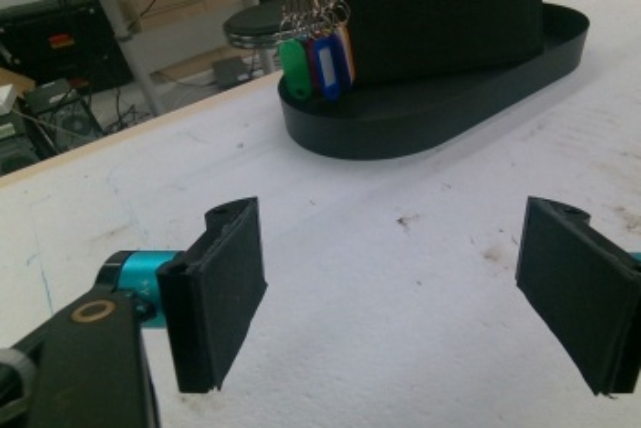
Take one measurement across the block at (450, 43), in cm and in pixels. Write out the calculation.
True size ≈ 16.7 cm
Opposite edges: (353, 43), (543, 43)
Size in pixels = 543 - 353 = 190 px
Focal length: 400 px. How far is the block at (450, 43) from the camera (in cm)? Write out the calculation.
Depth = focal length · true size / size in pixels = 400 · 16.7 / 190 = 35.2 cm
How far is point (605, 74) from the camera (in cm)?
32.8
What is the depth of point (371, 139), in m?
0.259
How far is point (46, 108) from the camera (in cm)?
132.4
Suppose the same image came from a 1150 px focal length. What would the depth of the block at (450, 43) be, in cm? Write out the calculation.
Depth = focal length · true size / size in pixels = 1150 · 16.7 / 190 = 101.1 cm
